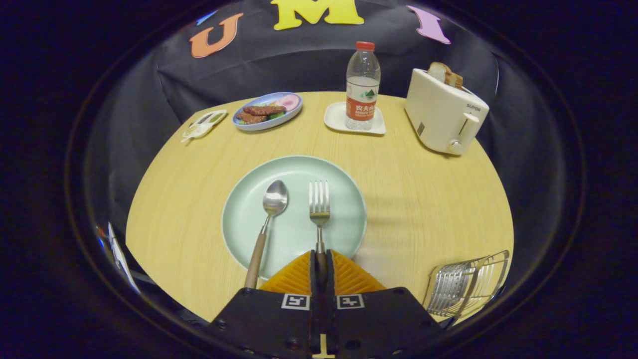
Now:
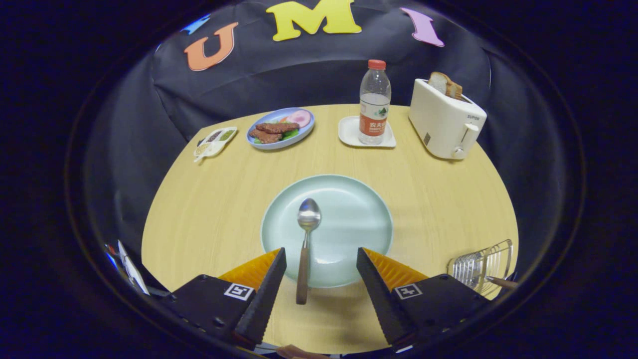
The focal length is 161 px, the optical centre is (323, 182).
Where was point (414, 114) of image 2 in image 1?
[410, 105]
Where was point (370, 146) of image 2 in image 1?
[356, 131]
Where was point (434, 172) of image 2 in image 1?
[425, 165]
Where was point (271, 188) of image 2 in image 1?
[245, 169]
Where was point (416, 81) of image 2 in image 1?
[414, 70]
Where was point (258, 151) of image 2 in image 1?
[241, 132]
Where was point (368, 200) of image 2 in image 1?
[342, 186]
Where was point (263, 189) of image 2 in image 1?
[237, 170]
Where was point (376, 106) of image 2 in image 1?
[362, 88]
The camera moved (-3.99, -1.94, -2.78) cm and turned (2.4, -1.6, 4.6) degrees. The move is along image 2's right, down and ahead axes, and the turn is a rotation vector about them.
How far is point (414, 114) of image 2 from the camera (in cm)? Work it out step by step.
Same point in image 1: (410, 105)
Lens distortion: too large to triangulate
Depth by eye ~ 36.2 cm
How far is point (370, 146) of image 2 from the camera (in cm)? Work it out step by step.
Same point in image 1: (356, 131)
Lens distortion: too large to triangulate
Depth by eye ~ 35.7 cm
